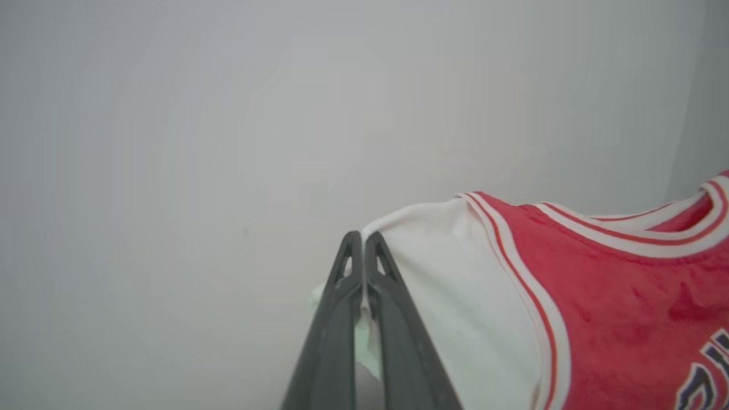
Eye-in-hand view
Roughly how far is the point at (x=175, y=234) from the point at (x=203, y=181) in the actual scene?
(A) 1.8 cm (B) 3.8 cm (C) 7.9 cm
C

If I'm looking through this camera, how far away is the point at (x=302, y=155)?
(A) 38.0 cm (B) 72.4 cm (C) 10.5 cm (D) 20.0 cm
A

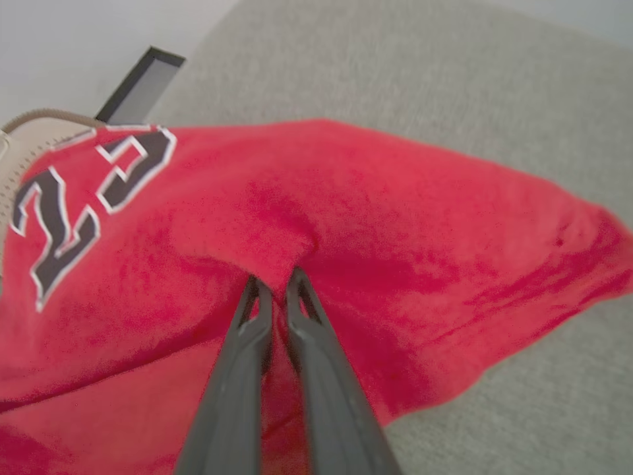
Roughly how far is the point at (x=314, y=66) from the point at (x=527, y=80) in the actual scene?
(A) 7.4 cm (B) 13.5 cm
B

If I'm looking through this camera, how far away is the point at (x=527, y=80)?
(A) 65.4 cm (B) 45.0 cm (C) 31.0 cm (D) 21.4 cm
D

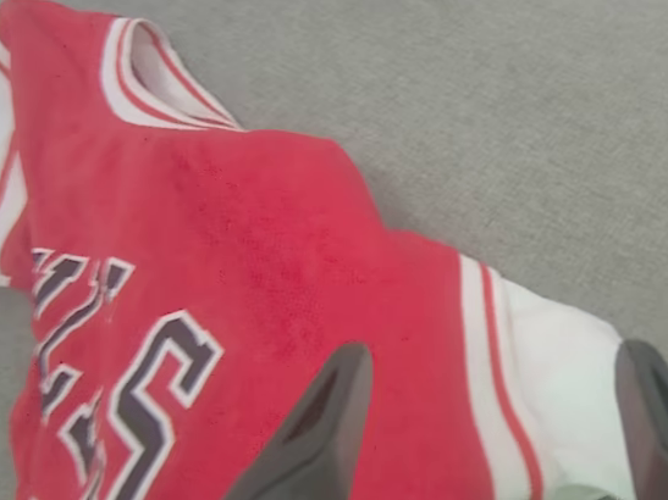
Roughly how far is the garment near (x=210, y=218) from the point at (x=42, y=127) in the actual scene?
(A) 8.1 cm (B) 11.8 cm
B

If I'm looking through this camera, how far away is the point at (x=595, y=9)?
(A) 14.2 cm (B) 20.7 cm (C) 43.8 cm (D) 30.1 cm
D

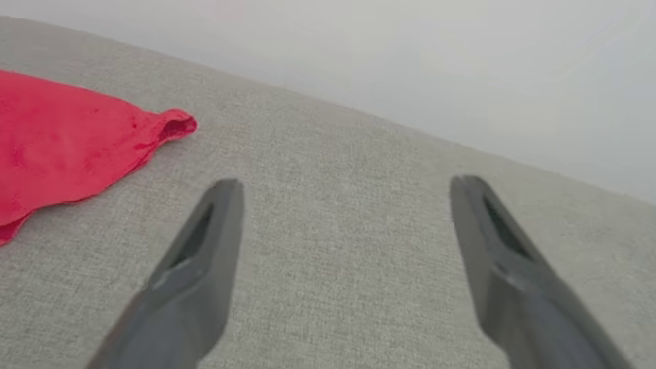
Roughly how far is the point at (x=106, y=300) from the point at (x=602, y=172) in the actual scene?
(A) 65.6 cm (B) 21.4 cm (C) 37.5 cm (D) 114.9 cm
A

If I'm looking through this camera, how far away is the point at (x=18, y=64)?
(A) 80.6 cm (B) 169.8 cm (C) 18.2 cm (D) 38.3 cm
D

